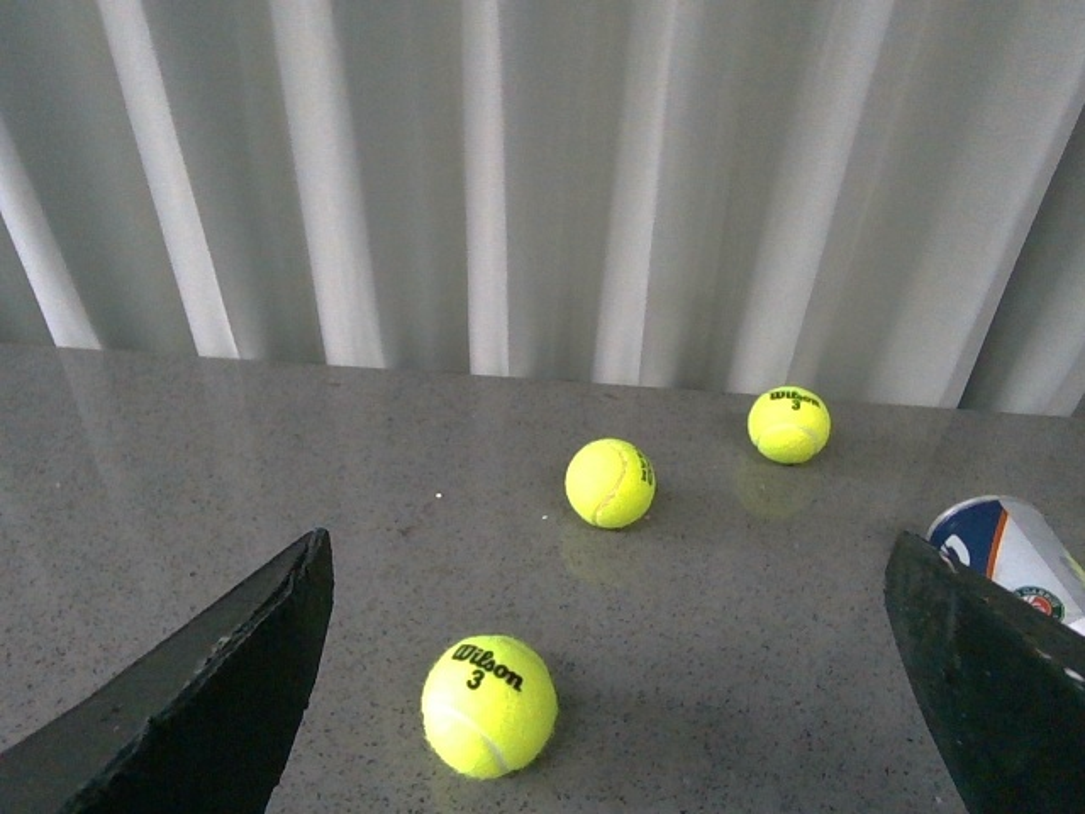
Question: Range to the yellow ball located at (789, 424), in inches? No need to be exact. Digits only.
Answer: 23

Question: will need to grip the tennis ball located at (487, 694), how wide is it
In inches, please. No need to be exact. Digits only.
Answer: 3

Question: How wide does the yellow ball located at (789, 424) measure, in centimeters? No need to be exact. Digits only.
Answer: 7

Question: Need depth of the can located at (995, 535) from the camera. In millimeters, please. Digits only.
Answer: 365

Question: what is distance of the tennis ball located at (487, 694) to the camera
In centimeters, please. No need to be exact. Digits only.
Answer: 32

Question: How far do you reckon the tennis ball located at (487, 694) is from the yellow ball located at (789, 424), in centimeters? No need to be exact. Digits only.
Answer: 37

